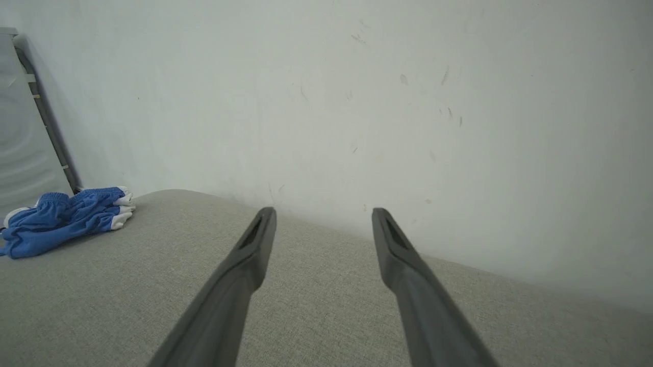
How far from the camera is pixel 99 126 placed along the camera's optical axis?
3.329ft

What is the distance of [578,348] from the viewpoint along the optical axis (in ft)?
0.80

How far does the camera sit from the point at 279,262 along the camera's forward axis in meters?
0.36

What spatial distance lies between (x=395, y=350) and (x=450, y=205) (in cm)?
29.2

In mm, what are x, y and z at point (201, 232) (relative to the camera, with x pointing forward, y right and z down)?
(427, -212, 85)

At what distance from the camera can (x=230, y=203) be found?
54.8 cm

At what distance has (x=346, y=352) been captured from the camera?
0.776 ft

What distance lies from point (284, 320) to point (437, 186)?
0.34 m

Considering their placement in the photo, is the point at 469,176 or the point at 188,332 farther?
the point at 469,176

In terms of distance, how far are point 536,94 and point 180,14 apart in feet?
2.40

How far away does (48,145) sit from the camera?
1.27 m

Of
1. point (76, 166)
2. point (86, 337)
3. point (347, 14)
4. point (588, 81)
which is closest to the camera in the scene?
point (86, 337)

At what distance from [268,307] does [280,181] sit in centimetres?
38.7

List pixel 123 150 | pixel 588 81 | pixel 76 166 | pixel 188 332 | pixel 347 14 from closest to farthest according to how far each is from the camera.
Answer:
pixel 188 332 → pixel 588 81 → pixel 347 14 → pixel 123 150 → pixel 76 166

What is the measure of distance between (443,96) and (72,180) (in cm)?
194.9

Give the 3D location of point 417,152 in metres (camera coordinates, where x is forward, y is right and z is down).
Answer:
(0.443, 0.164, -0.054)

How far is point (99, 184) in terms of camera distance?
1.26m

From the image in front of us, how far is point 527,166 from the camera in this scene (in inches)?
14.60

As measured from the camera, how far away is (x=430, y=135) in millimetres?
421

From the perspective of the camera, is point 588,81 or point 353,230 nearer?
point 588,81

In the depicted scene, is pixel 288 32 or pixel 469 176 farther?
pixel 288 32

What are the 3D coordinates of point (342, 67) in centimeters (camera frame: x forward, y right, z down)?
(44.6, 3.0, -20.7)

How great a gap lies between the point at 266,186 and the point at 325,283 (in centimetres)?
40.2
